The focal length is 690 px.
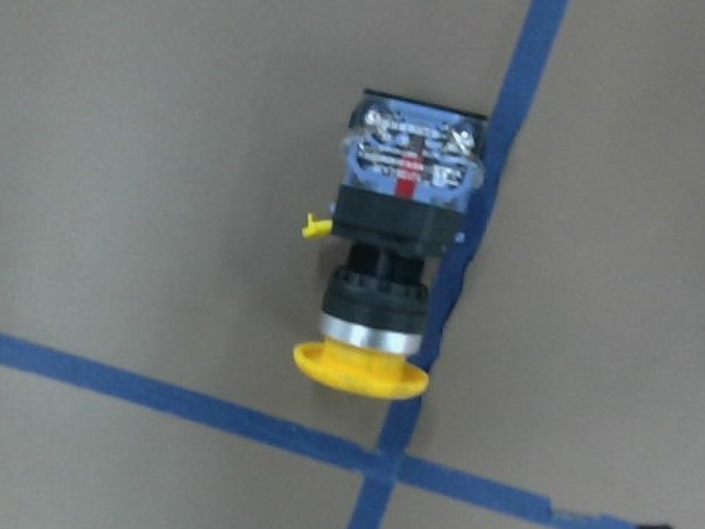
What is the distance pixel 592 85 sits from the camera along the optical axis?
7.80 inches

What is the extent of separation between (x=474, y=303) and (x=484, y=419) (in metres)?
0.037

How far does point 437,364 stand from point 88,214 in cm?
11.6

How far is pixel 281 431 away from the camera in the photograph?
0.218m

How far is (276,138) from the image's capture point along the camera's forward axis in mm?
206

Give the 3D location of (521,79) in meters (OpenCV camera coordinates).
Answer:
(0.049, -0.053, 0.199)

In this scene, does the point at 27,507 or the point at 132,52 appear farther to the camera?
the point at 27,507

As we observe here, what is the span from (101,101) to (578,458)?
0.595 feet

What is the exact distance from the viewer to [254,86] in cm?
20.4

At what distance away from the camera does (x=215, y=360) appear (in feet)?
0.709

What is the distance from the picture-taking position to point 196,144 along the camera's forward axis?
208mm

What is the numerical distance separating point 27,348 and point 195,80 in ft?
0.326

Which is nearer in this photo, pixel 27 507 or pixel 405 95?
pixel 405 95

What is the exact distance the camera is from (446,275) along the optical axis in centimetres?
20.8

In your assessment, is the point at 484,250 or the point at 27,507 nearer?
the point at 484,250

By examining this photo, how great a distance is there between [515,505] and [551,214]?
9.3 cm

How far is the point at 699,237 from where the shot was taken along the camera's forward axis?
202 millimetres

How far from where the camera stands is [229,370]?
0.216 meters

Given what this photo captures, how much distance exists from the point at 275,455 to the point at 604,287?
0.378 feet

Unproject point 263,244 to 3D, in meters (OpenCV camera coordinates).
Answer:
(-0.027, -0.006, 0.211)

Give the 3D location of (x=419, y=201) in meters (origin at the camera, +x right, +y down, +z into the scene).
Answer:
(0.017, -0.016, 0.177)
